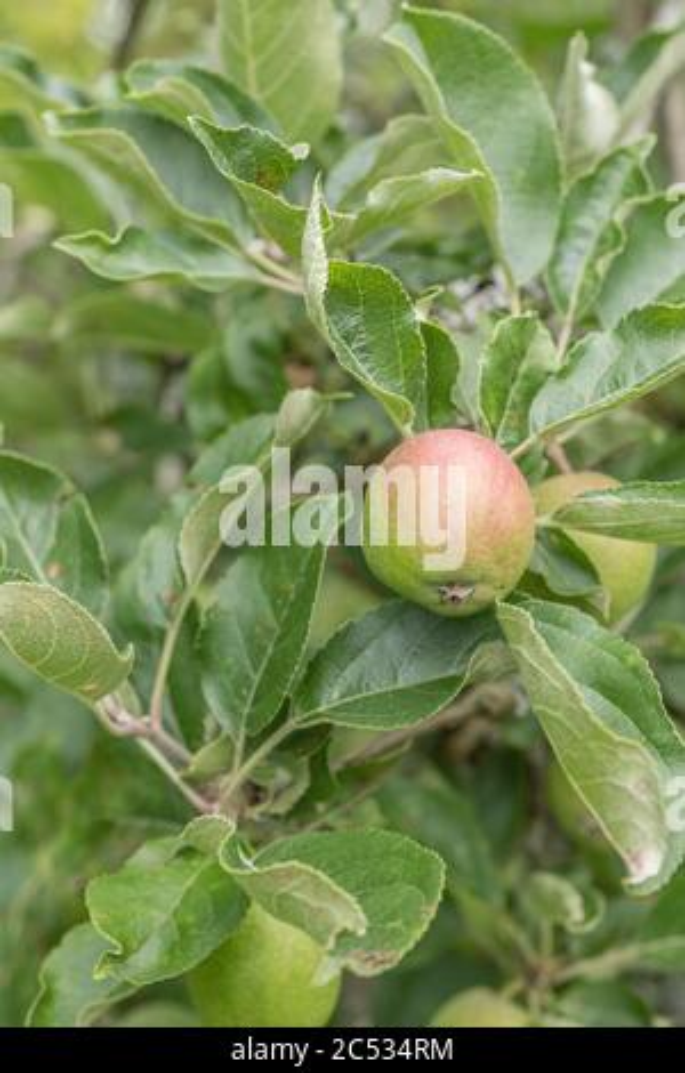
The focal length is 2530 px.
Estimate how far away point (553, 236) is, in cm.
78.6
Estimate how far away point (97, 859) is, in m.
0.879
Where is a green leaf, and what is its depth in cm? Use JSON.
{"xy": [366, 325], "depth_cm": 67.8}
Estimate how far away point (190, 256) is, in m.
0.788
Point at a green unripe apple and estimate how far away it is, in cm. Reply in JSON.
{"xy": [444, 512], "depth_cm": 65.8}
